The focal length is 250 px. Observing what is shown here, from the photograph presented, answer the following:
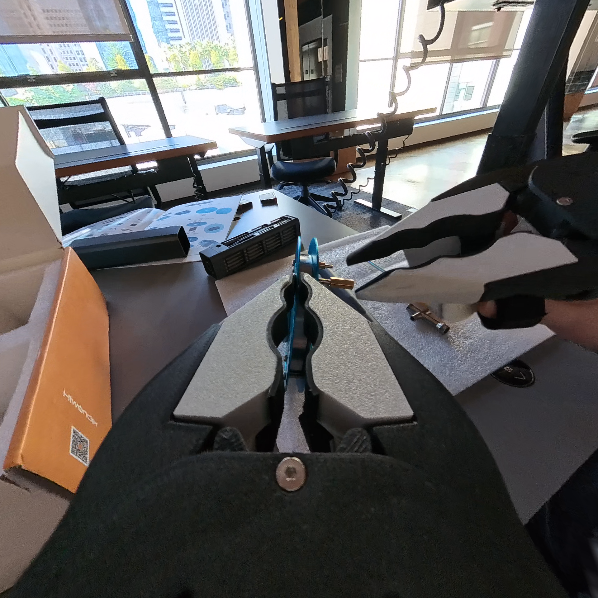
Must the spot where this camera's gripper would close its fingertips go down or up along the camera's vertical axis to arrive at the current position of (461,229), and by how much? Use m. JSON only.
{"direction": "up", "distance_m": 0.029}

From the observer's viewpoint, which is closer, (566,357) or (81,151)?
(566,357)

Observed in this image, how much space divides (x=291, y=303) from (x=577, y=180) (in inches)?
6.60

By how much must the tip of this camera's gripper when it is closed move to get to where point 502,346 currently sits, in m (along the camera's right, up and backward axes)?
(0.187, -0.058, -0.077)

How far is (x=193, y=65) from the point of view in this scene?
105.16 inches

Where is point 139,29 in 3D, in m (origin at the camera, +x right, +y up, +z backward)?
(-1.496, 2.531, -2.356)

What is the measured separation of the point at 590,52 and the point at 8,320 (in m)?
7.450

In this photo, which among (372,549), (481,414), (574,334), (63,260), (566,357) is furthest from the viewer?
(63,260)

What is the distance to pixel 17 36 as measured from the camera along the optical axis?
2046 millimetres

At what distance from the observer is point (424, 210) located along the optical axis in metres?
0.162

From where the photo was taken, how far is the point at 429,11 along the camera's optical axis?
11.102 feet

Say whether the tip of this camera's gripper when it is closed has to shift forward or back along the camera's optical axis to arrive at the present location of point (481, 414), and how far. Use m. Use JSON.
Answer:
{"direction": "forward", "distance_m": 0.035}

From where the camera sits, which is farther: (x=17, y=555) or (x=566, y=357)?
(x=566, y=357)

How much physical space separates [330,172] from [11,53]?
2843 mm

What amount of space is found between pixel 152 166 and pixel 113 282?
1.644 meters

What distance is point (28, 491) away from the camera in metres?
0.117

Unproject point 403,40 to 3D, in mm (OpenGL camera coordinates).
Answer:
(1452, 3591, -3487)

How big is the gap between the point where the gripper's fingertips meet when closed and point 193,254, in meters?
0.350

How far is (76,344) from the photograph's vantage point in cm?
20.5

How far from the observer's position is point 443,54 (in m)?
3.788

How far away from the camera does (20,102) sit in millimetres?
2252

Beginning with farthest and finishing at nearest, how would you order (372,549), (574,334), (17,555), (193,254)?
(193,254)
(574,334)
(17,555)
(372,549)

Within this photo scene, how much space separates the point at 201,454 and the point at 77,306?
0.871 feet

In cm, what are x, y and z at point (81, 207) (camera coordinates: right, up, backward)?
(-144.2, 60.5, -166.6)

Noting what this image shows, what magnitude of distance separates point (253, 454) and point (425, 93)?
559.4cm

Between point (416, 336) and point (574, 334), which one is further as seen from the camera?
point (416, 336)

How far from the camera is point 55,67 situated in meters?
2.234
